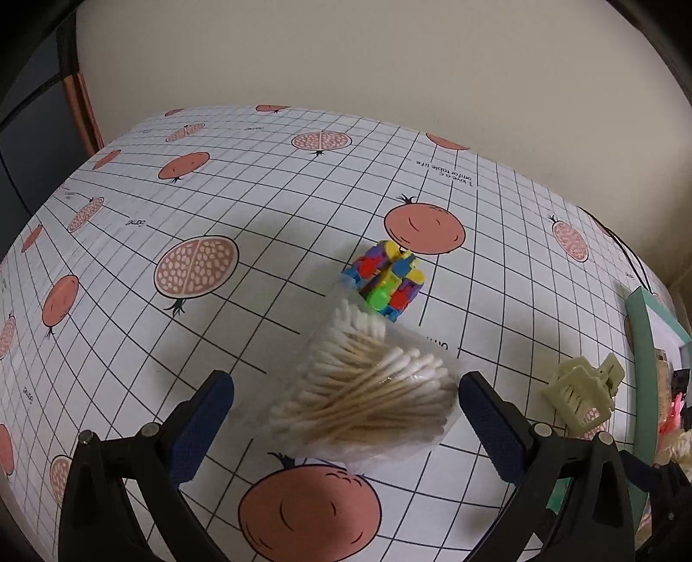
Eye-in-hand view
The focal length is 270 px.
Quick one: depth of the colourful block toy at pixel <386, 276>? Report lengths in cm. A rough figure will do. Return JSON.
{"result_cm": 14}
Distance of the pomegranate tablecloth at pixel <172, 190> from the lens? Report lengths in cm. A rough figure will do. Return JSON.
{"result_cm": 23}
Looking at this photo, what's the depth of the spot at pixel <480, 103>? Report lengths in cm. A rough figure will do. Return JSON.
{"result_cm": 29}
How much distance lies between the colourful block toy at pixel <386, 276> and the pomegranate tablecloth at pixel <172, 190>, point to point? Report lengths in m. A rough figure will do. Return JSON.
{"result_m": 0.25}
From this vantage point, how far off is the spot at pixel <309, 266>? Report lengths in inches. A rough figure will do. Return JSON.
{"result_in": 7}
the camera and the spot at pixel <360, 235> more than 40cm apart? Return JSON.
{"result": false}
